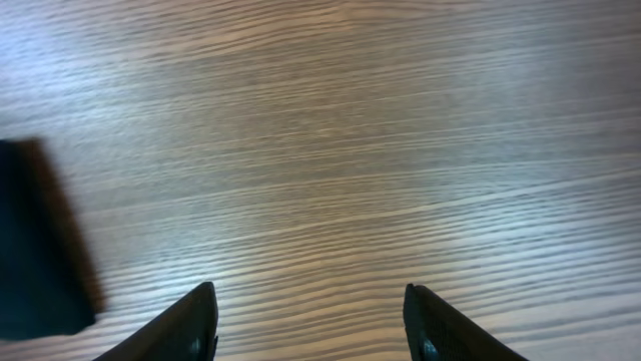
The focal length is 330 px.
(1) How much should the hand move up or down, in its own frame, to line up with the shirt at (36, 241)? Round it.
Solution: The gripper should go 6 centimetres down.
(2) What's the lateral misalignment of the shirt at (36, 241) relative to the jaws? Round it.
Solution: 19 centimetres left, more or less.
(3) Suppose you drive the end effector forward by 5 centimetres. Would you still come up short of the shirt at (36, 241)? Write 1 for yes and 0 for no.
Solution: 1
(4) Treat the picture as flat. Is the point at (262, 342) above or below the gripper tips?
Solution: In the picture, the point at (262, 342) is below the gripper tips.
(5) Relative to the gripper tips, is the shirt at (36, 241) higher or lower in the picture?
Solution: The shirt at (36, 241) is higher in the picture.
